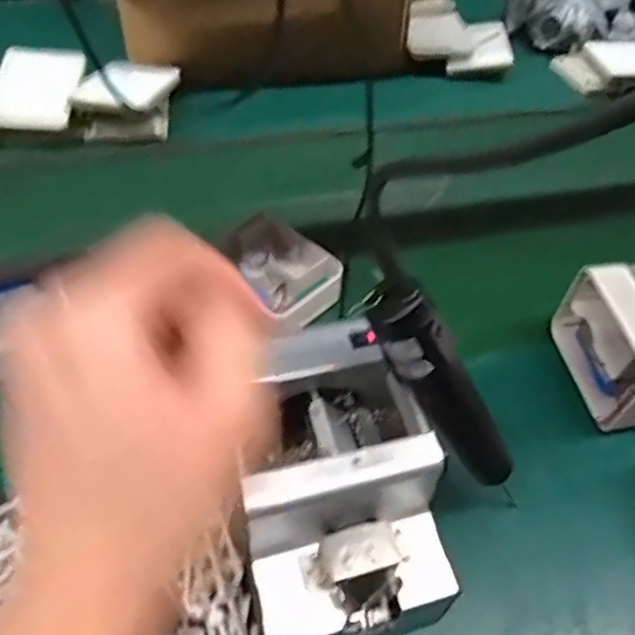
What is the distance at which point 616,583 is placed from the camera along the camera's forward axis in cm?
47.2

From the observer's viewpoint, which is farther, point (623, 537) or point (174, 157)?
point (174, 157)

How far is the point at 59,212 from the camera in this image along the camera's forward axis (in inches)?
27.30

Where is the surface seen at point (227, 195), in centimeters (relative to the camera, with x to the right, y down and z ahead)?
(-10.4, -14.2, 72.7)

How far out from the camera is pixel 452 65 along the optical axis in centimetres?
91.5

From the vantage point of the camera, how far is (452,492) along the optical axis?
501mm

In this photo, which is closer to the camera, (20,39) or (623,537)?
(623,537)

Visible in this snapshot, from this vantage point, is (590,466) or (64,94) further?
(64,94)

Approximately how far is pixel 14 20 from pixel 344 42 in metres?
0.556

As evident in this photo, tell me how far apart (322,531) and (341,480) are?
2.09 inches

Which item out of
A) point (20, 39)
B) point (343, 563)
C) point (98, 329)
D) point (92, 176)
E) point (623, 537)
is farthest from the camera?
point (20, 39)

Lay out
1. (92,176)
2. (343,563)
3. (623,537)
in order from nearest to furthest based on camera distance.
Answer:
1. (343,563)
2. (623,537)
3. (92,176)

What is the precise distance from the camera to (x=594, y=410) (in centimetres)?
56.2

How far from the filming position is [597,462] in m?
0.535

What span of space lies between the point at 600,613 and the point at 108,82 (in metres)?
0.785

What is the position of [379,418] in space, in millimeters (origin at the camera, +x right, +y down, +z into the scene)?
(48, 78, 473)

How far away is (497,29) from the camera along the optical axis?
0.979 meters

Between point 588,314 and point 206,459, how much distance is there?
459mm

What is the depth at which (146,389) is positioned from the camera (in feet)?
0.625

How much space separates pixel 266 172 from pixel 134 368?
56.5cm

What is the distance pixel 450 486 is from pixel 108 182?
49.7cm

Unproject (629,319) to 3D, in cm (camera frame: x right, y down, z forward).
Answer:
(26.6, 0.2, 51.1)

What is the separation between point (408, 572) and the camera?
38.9cm
